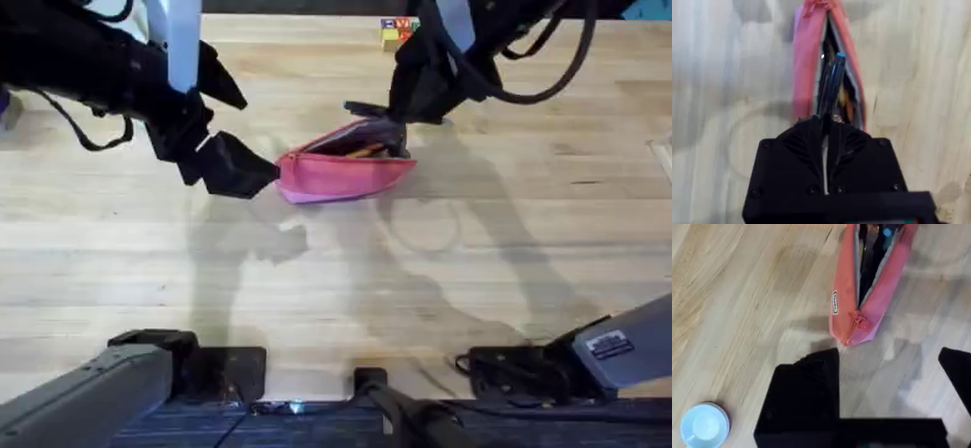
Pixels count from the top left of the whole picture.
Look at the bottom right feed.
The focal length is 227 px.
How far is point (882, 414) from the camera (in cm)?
39.1
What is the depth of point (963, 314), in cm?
39.3
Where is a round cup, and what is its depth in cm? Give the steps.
Pixel: (704, 424)
Opposite edges: (680, 424), (730, 424)
Size in the image = 730 - 680 = 50 px
Physical size ≈ 8.3 cm
Depth = focal length · physical size / size in the image = 227 · 8.3 / 50 = 37.7 cm
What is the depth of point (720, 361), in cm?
39.8
